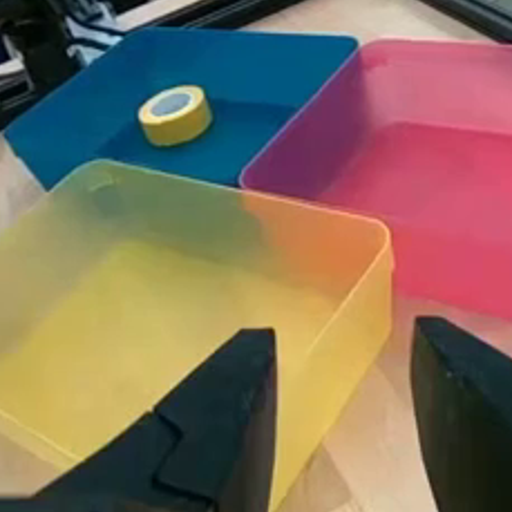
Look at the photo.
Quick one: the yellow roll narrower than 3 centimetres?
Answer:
No.
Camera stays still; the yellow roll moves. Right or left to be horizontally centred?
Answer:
Right.
